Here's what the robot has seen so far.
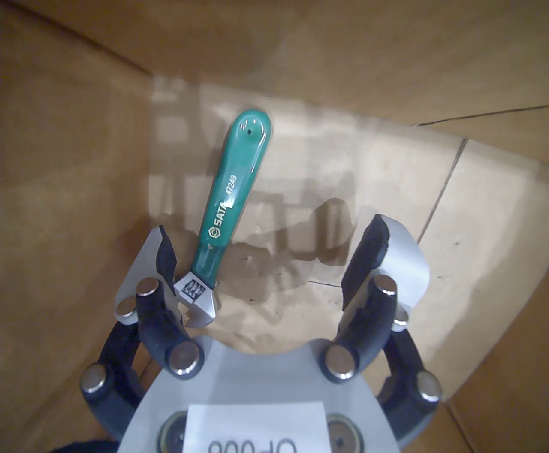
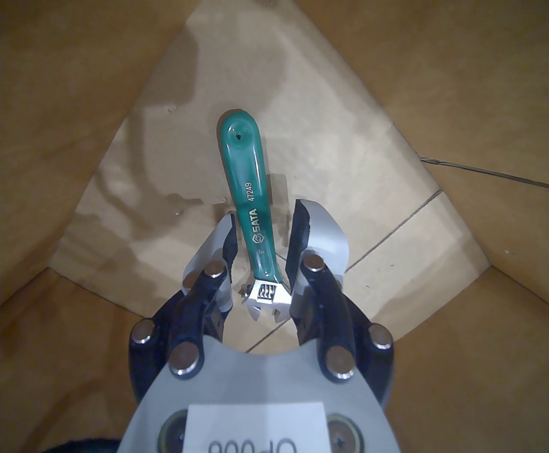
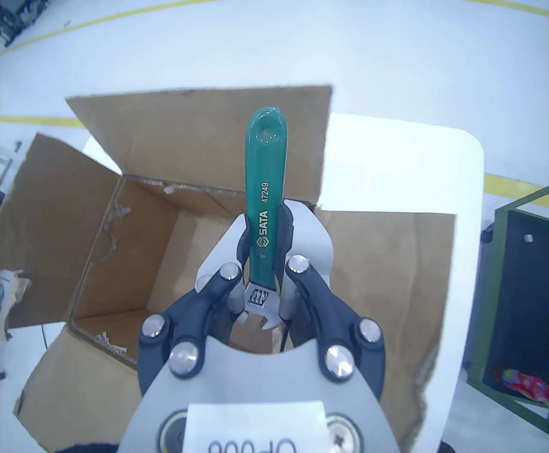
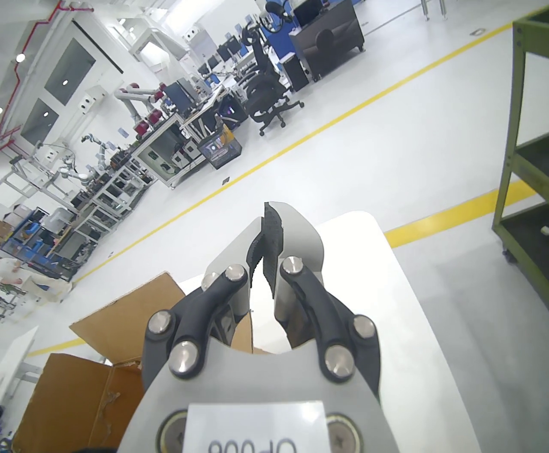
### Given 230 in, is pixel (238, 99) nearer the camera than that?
Yes

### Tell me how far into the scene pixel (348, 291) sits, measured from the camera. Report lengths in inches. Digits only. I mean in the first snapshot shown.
3.7

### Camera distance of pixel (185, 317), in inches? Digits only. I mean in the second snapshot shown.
2.7

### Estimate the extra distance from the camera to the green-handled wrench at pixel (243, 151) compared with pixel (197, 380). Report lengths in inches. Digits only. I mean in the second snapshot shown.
2.5

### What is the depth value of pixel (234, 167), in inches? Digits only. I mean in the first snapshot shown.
4.8

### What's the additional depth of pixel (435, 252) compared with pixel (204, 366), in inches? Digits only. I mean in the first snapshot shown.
2.9

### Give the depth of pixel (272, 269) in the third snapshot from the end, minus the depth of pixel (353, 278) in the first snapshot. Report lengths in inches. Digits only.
2.4

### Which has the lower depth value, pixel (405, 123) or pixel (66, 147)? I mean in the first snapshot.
pixel (66, 147)

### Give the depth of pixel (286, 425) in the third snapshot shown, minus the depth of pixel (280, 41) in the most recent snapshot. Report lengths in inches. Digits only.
-134.9

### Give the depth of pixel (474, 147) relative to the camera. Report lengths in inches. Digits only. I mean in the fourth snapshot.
40.0

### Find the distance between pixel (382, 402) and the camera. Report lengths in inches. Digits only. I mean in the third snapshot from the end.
2.1

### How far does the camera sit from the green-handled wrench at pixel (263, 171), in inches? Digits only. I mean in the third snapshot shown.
4.5

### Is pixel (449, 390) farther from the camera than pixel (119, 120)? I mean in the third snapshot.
Yes

